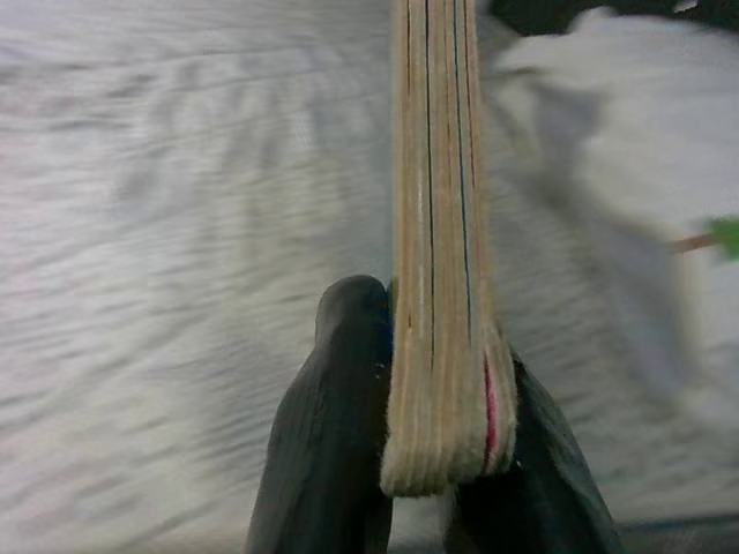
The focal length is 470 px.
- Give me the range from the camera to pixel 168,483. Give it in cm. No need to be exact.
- Its depth is about 19 centimetres.
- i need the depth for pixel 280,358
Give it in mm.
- Depth: 254 millimetres.
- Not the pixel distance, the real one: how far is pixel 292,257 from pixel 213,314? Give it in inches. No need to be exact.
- That's roughly 3 inches.
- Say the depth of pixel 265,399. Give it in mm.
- About 233 millimetres from the camera.
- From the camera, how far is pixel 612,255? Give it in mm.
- It's about 419 millimetres away.
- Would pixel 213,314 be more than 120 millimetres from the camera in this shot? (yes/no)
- Yes.
